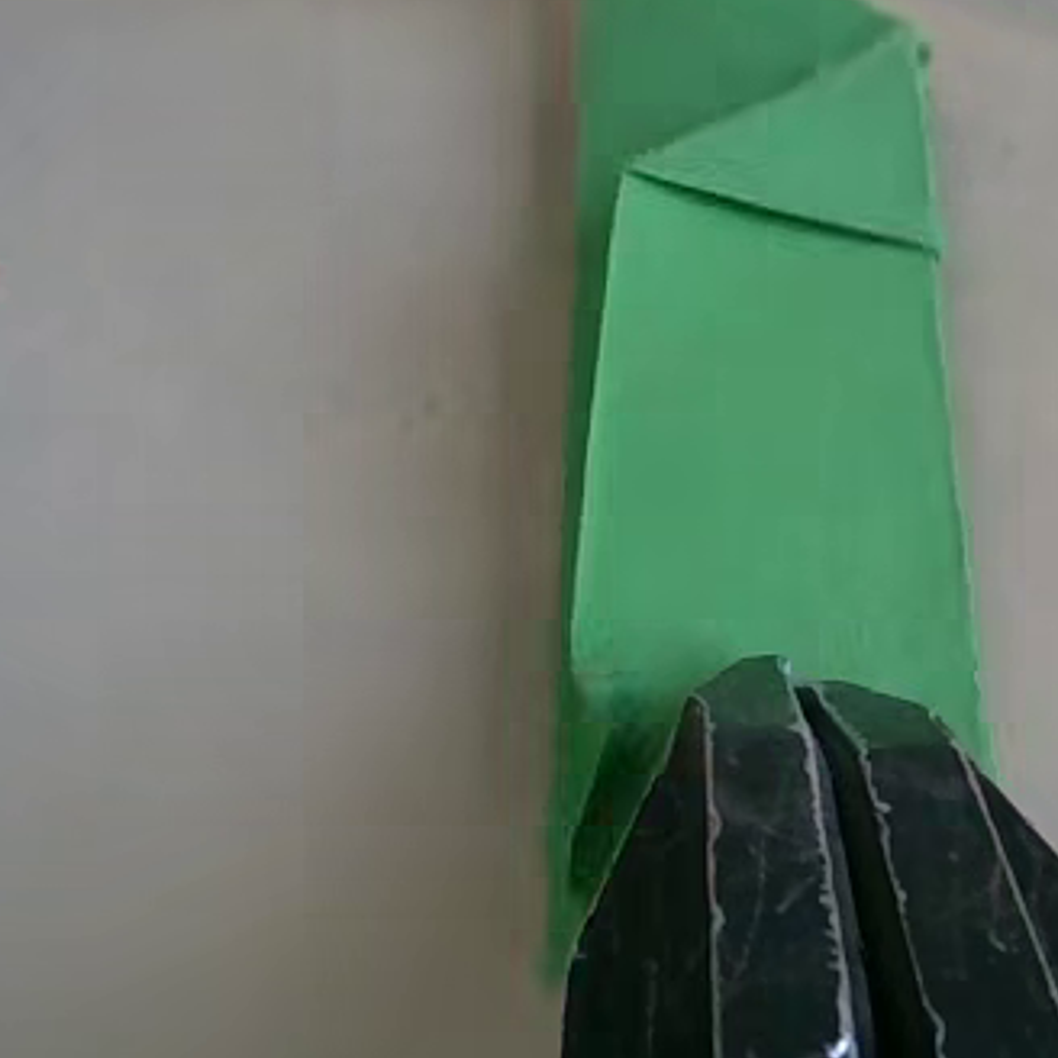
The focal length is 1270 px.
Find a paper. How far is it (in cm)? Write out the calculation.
Position in the image: (762, 495)
Edges: (569, 417), (949, 432)
Size in pixels = sqrt((949 - 569)^2 + (432 - 417)^2) = 380 px
Actual size ≈ 3.8 cm
Depth = focal length * actual size / size in pixels = 1270 * 3.8 / 380 = 12.7 cm
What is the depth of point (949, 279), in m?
0.139
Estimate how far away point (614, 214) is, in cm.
13.3
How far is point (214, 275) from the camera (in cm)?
13.9
